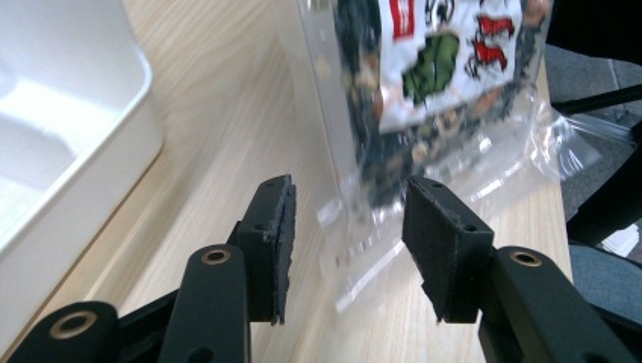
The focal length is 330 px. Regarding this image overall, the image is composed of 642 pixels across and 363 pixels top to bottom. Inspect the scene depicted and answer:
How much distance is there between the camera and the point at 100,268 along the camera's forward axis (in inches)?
6.05

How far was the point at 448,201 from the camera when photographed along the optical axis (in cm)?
8.3

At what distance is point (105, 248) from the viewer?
0.159 m

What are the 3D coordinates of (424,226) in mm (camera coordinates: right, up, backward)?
(28, -12, -87)

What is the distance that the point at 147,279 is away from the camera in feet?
0.504

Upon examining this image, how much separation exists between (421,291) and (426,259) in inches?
3.55

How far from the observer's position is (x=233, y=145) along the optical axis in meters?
0.201

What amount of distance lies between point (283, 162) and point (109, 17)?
0.356 ft

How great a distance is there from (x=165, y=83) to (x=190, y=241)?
11.8cm

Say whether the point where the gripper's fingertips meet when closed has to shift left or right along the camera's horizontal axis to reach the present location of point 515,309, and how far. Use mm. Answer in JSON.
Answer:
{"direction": "right", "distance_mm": 24}

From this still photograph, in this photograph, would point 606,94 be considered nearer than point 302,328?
No

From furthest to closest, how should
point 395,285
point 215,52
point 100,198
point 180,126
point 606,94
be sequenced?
point 606,94 > point 215,52 > point 180,126 > point 395,285 > point 100,198

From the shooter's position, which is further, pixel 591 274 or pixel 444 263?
pixel 591 274

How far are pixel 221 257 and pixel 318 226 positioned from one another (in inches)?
4.41

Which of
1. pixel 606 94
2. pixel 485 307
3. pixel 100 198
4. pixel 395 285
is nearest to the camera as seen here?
pixel 485 307

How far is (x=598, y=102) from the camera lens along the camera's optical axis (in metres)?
1.123

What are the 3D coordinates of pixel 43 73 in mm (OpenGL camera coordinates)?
(-158, 62, -186)

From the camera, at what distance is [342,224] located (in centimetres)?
18.1

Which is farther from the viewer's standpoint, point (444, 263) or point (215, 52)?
point (215, 52)

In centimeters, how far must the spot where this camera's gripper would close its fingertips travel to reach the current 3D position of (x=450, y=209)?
3.9

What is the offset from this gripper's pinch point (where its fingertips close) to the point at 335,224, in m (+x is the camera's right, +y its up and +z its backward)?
(-0.002, -0.017, -0.068)

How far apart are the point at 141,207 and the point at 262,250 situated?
129 mm

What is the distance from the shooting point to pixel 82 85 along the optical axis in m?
0.185

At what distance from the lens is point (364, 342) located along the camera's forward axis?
5.91 inches

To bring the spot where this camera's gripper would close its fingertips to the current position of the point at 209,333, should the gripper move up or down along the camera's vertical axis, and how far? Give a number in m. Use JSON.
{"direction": "down", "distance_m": 0.017}

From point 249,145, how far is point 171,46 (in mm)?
111

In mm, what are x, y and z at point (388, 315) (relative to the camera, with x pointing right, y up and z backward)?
(33, -65, -158)
